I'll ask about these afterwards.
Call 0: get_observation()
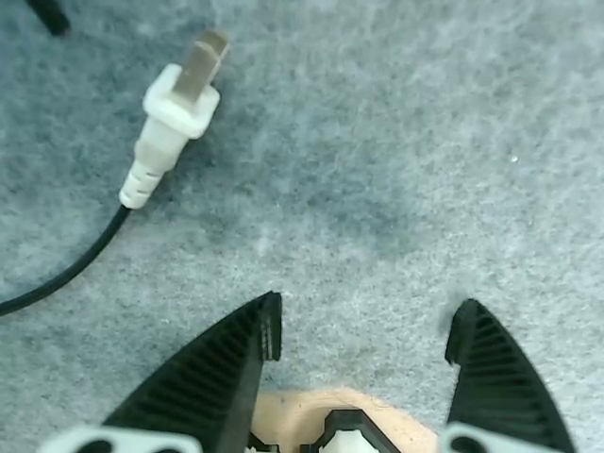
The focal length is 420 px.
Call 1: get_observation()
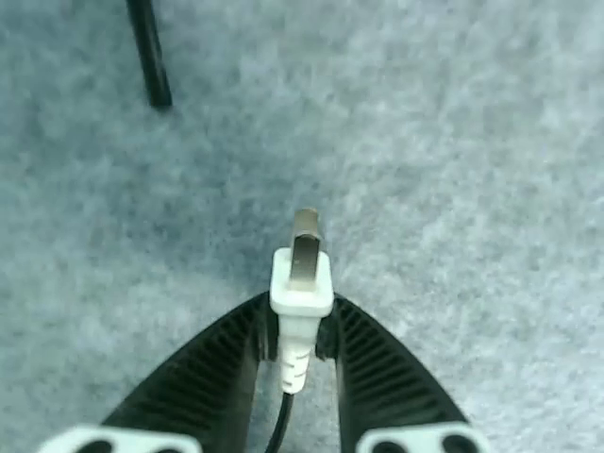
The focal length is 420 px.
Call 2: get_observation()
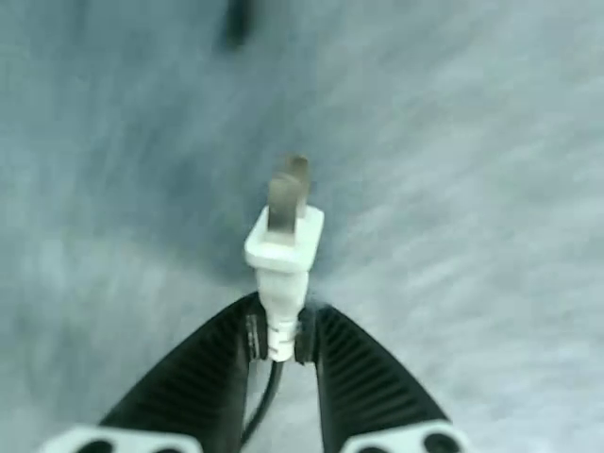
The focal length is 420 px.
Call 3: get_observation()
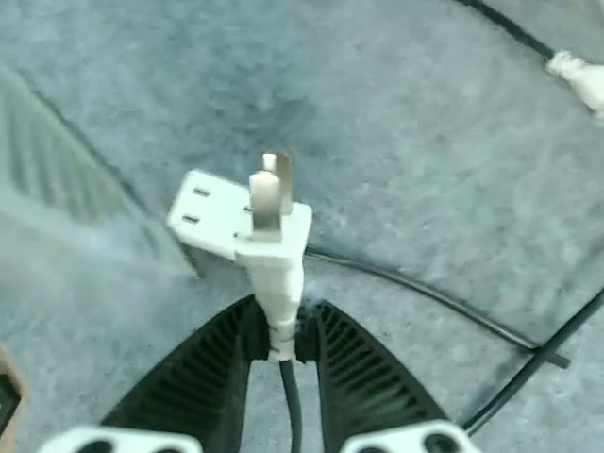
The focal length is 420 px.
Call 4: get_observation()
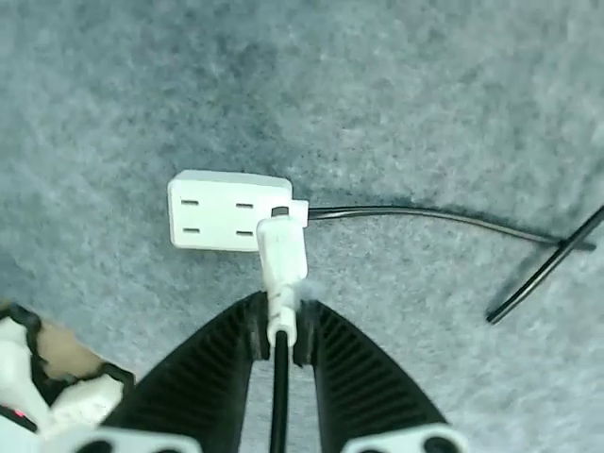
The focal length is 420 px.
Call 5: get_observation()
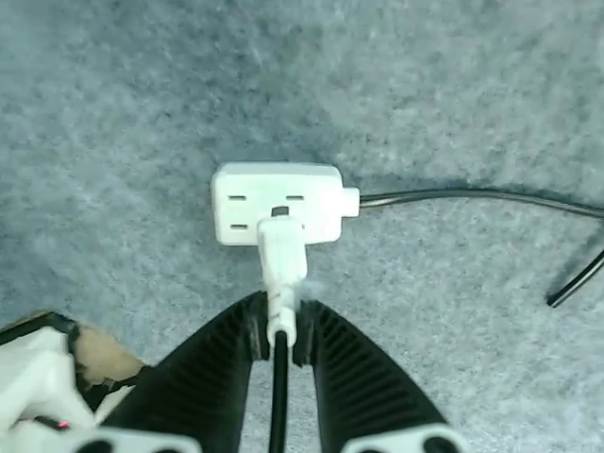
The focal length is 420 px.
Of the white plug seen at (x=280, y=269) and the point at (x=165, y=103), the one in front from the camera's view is the white plug seen at (x=280, y=269).
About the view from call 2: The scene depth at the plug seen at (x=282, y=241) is 92 mm.
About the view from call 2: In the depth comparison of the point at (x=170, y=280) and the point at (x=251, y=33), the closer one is the point at (x=251, y=33).
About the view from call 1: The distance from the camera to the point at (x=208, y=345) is 100 mm.
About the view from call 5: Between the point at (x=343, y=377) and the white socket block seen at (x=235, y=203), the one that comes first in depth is the point at (x=343, y=377).
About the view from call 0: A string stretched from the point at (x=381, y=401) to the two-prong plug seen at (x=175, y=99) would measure 136 mm.
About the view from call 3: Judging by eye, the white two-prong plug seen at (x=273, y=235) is 88 mm from the camera.
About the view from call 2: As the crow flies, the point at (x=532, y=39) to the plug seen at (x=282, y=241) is 76 mm.
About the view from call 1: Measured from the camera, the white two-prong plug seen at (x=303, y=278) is 99 mm away.
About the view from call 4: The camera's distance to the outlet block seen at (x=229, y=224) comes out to 172 mm.
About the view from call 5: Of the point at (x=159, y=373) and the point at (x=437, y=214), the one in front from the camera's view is the point at (x=159, y=373).
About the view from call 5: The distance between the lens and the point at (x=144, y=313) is 200 mm.
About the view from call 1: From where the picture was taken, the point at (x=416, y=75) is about 104 mm away.
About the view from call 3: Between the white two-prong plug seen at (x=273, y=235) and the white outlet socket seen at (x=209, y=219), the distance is 89 mm.
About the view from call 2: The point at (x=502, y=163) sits 111 mm from the camera.
